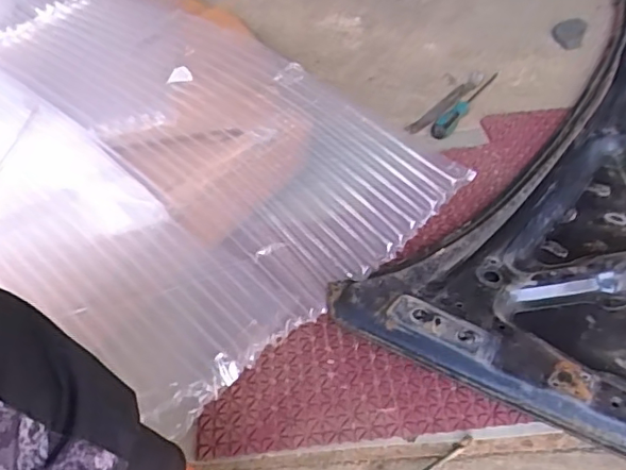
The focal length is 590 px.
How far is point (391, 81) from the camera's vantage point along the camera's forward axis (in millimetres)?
1113

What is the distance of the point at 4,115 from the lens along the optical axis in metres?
0.952

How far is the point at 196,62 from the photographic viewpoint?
0.947 metres

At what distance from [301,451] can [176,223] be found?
0.311 meters

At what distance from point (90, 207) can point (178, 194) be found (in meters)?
0.110

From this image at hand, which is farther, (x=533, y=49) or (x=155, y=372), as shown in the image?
(x=533, y=49)

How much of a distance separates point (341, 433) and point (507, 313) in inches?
9.30

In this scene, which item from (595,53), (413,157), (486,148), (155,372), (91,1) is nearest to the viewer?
(155,372)

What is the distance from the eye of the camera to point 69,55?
1116 millimetres

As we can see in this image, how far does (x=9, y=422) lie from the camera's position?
318mm

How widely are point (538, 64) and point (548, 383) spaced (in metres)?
0.743

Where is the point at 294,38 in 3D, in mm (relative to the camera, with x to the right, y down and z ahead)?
(-42, -459, 1390)

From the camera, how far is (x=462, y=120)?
40.53 inches

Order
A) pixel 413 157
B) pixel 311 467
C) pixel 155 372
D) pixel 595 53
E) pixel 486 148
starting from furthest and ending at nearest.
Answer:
pixel 595 53 → pixel 486 148 → pixel 413 157 → pixel 311 467 → pixel 155 372

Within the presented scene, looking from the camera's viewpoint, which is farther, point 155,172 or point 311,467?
point 155,172

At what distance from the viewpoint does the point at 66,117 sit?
0.925 m

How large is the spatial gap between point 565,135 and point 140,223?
66.0cm

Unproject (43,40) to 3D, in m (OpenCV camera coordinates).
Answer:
(-0.539, -0.387, 1.185)

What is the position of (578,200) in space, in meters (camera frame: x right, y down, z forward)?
(0.377, -0.049, 0.842)

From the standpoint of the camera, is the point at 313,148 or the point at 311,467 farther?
the point at 313,148

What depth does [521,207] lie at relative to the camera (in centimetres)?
81.7

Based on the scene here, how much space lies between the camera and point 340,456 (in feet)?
2.217

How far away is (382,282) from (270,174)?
8.82 inches
